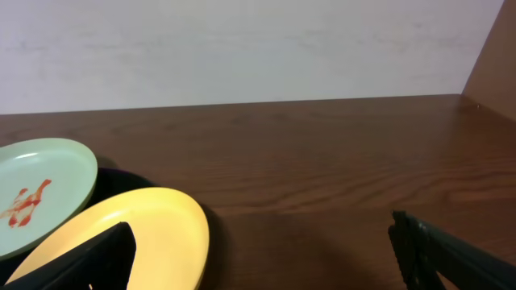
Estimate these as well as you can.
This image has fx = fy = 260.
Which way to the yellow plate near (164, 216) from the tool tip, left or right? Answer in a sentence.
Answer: That's left.
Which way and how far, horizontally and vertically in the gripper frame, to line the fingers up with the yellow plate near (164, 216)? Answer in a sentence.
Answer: You'd move 102 millimeters left and 121 millimeters down.
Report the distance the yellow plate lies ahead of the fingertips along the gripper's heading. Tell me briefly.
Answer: 156 millimeters or so.
